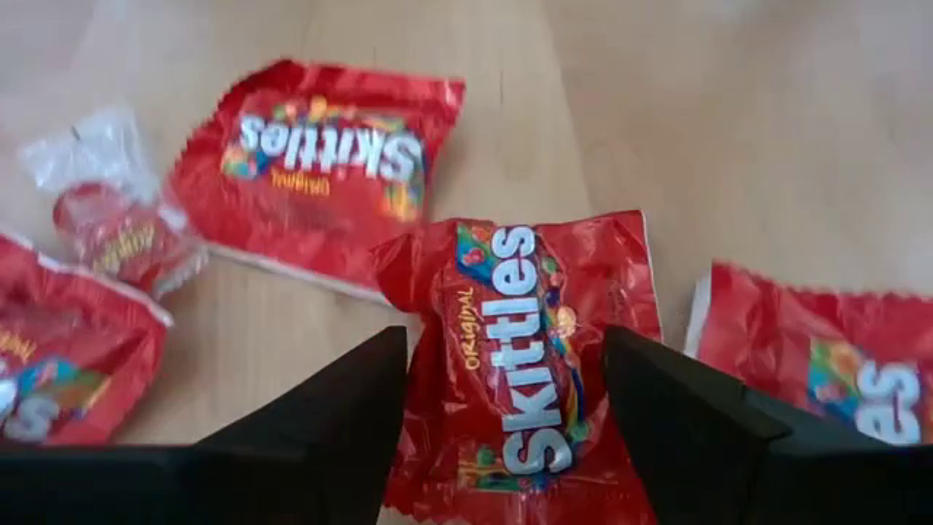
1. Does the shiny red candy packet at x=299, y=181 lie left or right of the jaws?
left
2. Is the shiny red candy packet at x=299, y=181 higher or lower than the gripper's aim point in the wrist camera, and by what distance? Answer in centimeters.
up 3.2
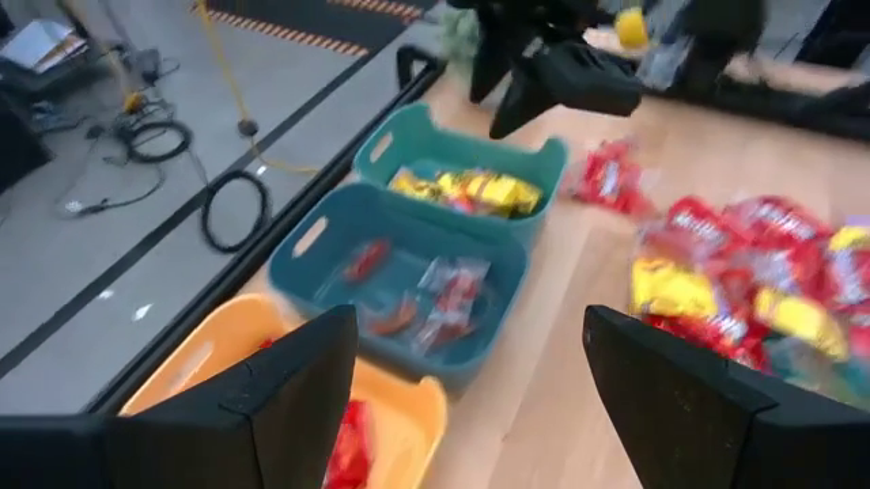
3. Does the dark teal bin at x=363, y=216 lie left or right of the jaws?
left
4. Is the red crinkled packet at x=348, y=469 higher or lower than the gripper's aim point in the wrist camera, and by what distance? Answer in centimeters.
down 21.3
